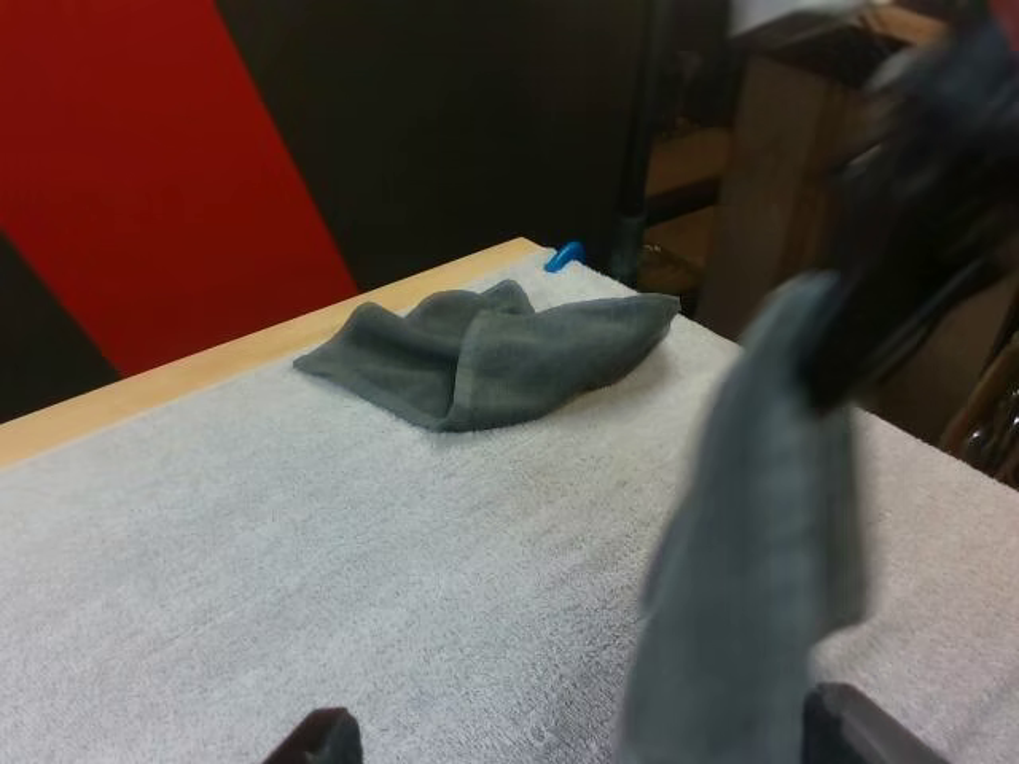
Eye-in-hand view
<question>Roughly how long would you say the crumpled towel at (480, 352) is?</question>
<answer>25.5 cm.</answer>
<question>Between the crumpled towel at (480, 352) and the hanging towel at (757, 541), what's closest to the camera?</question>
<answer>The hanging towel.</answer>
